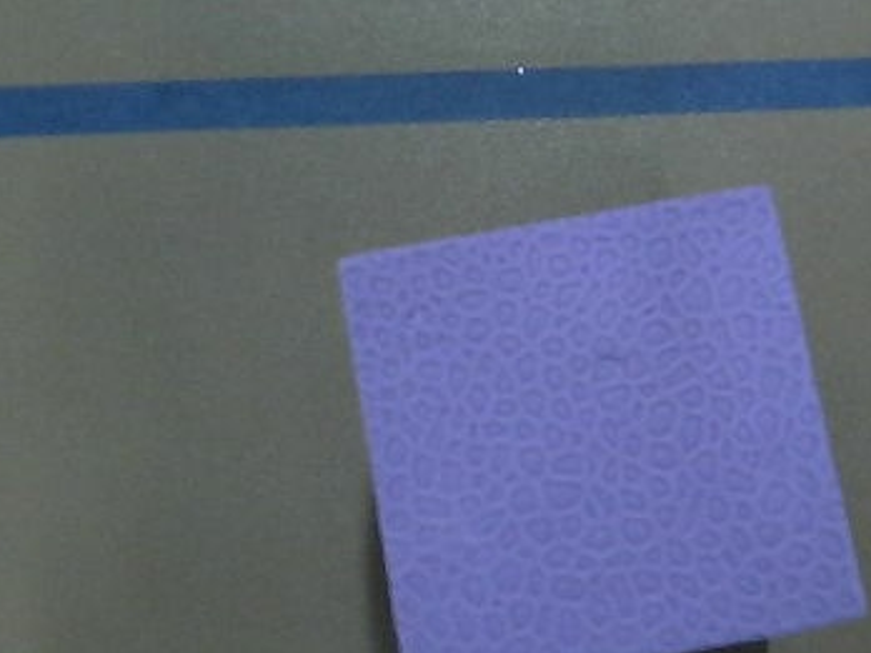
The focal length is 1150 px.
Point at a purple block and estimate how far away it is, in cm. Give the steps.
Location: (596, 431)
Endpoints: (377, 482), (817, 396)
Span in the image = √((817 − 377)² + (482 − 396)²) = 448 px
True span ≈ 6.0 cm
Depth = focal length × true span ÷ span in the image = 1150 × 6.0 ÷ 448 = 15.4 cm
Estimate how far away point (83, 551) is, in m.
0.211
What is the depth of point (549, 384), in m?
0.154
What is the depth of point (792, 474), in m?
0.153
